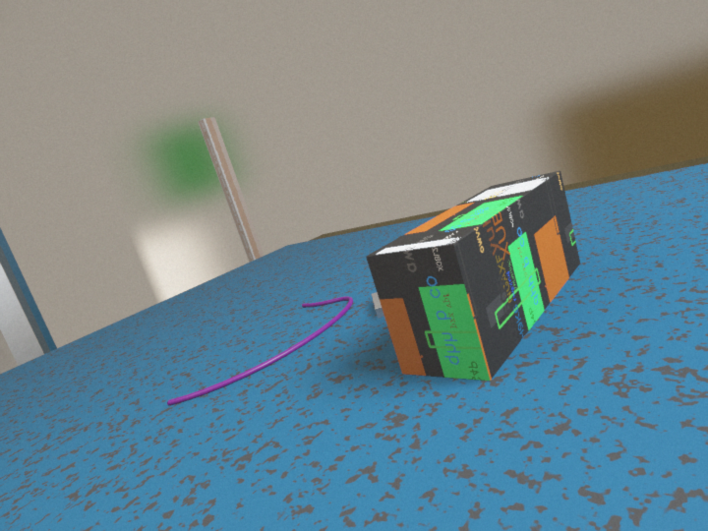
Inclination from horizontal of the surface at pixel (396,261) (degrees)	90
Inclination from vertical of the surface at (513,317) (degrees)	0
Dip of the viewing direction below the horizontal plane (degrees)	11
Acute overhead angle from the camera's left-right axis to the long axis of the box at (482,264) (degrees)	50
